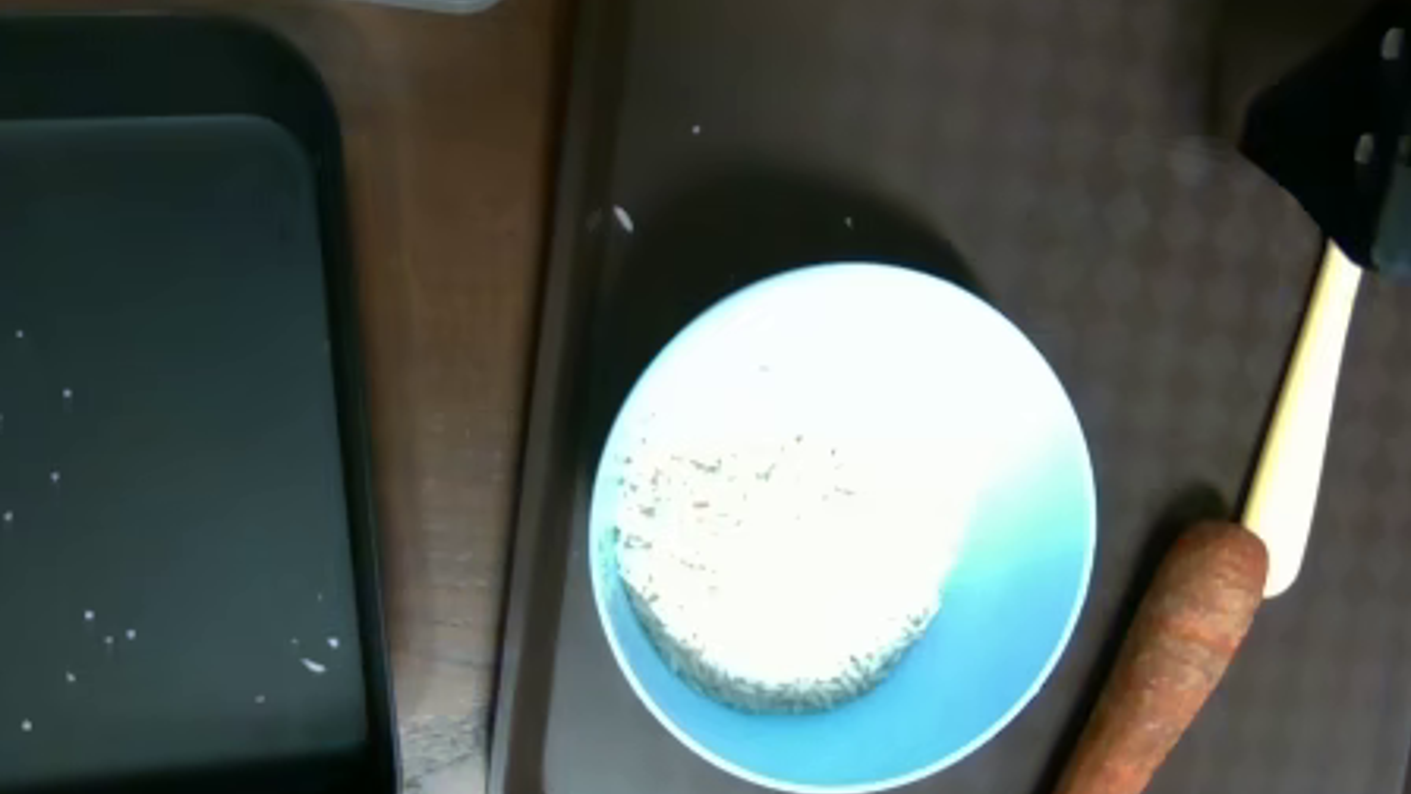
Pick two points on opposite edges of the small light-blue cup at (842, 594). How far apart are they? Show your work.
Real span ≈ 12.7 cm
Opposite edges: (842, 266), (842, 792)
Span in pixels = 792 − 266 = 526 px
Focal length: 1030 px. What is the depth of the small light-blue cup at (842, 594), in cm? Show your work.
Distance = focal length × real span / span in pixels = 1030 × 12.7 / 526 = 24.9 cm
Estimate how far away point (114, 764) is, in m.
0.251
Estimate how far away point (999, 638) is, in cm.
25.5
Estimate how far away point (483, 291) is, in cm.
25.8
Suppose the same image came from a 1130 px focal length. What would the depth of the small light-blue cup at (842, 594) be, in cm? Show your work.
Distance = focal length × real span / span in pixels = 1130 × 12.7 / 526 = 27.3 cm
